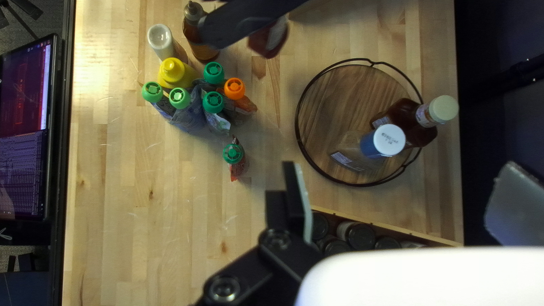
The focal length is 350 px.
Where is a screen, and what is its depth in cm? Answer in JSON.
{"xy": [21, 129], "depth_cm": 71.0}
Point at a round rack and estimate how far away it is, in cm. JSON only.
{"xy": [349, 93], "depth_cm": 66.9}
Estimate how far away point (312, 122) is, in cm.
66.5
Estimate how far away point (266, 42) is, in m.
0.536
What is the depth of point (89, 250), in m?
0.666
